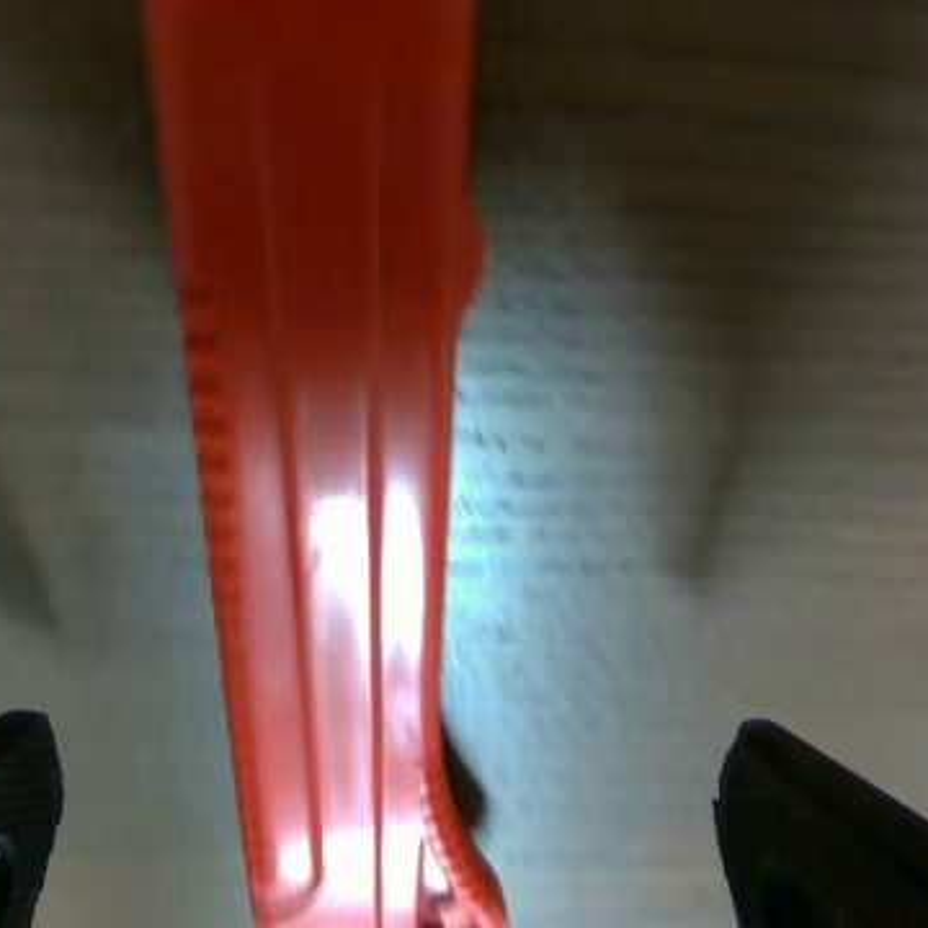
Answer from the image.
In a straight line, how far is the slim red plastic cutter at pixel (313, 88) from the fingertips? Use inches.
2.8 in
